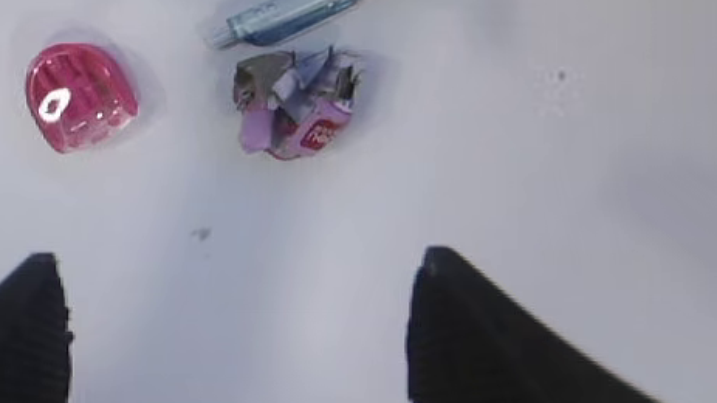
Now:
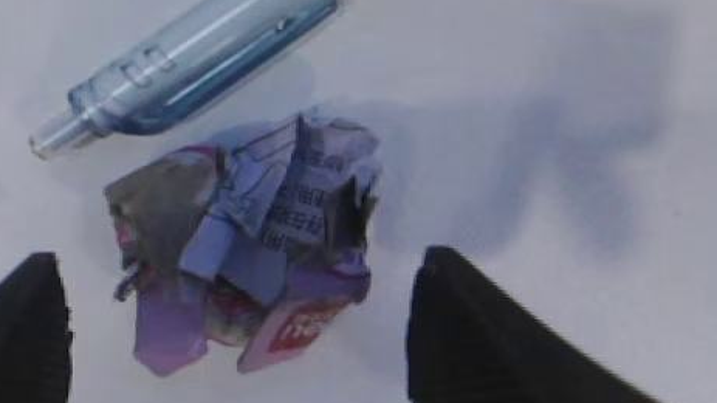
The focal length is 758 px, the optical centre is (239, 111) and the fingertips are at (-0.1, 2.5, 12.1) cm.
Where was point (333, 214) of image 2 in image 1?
[340, 80]
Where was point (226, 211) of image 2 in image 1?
[294, 74]
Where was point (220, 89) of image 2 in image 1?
[298, 29]
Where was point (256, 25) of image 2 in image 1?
[319, 2]
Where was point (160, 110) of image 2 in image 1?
[268, 35]
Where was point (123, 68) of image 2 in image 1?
[255, 11]
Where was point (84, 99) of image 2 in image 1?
[234, 22]
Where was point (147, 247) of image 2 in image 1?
[257, 83]
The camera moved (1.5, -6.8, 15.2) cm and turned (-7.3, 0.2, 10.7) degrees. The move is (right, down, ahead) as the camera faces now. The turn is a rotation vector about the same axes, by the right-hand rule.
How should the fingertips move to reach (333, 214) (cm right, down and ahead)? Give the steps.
In image 1: (340, 80)
Lens distortion: small
With the camera's turn undone = (340, 80) rotated by (7.3, -0.2, -10.7) degrees = (322, -36)
Parallax in y = -36 − 214 = -250 px
Pixels from centre = -36 − 111 = -147 px
Depth = (focal length × move down − pixels from centre × move ahead) ÷ parallax = (758 × (-6.8) − (-147) × 15.2) ÷ (-250) = (-5154.4 − (-2234.4)) ÷ (-250) = -2920 ÷ (-250) = 11.7 cm
Right of the camera = (x − centre x) × depth ÷ focal length = (333 − 239) × 11.7 ÷ 758 = 1.5 cm
Down from the camera = (y − centre y) × depth ÷ focal length = (214 − 111) × 11.7 ÷ 758 = 1.6 cm
From the fingertips = (right, down, depth) − fingertips = (1.5, 1.6, 11.7) − (-0.1, 2.5, 12.1) = (1.6, -0.9, -0.4) cm
Would closing now pinch that exact spot? maybe
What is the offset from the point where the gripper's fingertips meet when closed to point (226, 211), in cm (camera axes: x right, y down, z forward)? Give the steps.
In image 1: (294, 74)
Lens distortion: small
With the camera's turn undone = (294, 74) rotated by (7.3, -0.2, -10.7) degrees = (275, -33)
Parallax in y = -33 − 211 = -244 px
Pixels from centre = -33 − 111 = -144 px
Depth = (focal length × move down − pixels from centre × move ahead) ÷ parallax = (758 × (-6.8) − (-144) × 15.2) ÷ (-244) = (-5154.4 − (-2188.8)) ÷ (-244) = -2965.6 ÷ (-244) = 12.2 cm
Right of the camera = (x − centre x) × depth ÷ focal length = (226 − 239) × 12.2 ÷ 758 = -0.2 cm
Down from the camera = (y − centre y) × depth ÷ focal length = (211 − 111) × 12.2 ÷ 758 = 1.6 cm
From the fingertips = (right, down, depth) − fingertips = (-0.2, 1.6, 12.2) − (-0.1, 2.5, 12.1) = (-0.1, -0.9, 0.1) cm
Would closing now pinch that exact spot? yes
